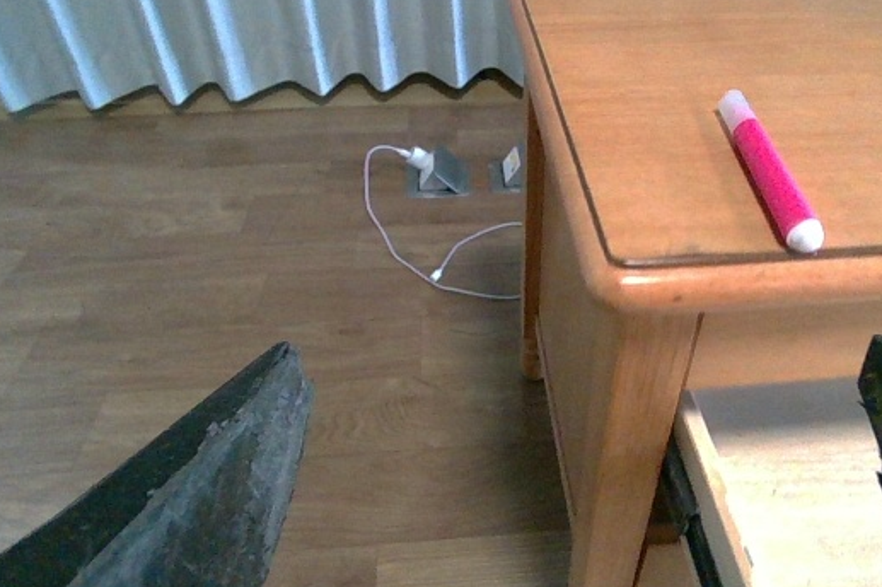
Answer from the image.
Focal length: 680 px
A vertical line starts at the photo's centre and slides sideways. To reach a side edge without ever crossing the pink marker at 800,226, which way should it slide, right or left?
left
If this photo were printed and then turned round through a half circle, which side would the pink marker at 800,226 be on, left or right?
left
